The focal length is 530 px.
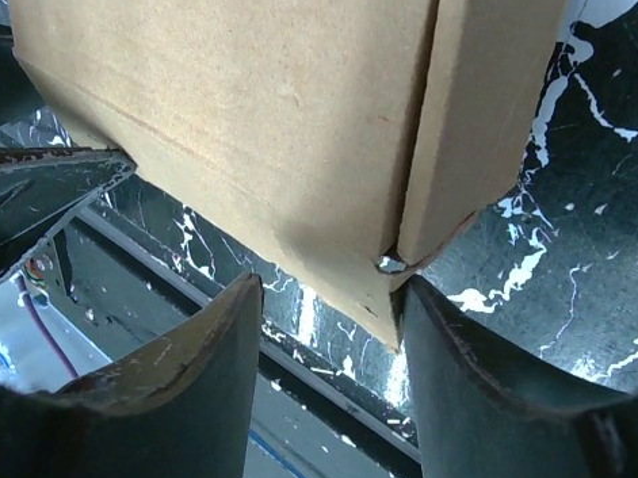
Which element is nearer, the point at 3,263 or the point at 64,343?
the point at 3,263

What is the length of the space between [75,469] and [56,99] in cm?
19.9

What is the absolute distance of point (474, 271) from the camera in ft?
0.599

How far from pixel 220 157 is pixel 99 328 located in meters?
0.339

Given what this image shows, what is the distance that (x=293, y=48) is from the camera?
11.3 cm

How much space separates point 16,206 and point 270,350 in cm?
15.8

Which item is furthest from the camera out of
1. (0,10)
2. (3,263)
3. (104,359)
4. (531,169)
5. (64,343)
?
(64,343)

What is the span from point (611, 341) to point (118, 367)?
0.472ft

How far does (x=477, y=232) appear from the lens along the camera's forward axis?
0.175 metres

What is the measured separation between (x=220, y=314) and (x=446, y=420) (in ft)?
0.160

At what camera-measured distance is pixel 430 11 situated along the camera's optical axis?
9.3cm

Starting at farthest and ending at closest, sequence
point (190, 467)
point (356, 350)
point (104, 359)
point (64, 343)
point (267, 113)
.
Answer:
point (64, 343)
point (104, 359)
point (356, 350)
point (267, 113)
point (190, 467)

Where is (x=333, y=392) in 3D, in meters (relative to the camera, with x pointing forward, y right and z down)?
(0.282, 0.008, 0.080)

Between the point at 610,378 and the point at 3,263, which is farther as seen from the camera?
the point at 3,263

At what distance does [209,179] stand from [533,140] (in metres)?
0.095

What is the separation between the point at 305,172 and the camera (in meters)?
0.124

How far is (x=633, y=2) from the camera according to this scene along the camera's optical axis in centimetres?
12.0

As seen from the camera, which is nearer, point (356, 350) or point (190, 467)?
point (190, 467)

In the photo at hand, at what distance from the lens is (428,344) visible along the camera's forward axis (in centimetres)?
10.4

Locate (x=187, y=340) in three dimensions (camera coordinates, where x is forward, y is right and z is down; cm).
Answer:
(9.6, -2.3, 1.8)

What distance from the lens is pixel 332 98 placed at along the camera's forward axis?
11.1 centimetres

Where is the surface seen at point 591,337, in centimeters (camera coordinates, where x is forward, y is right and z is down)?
(16.5, 8.6, 3.1)

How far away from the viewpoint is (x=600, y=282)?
0.155m
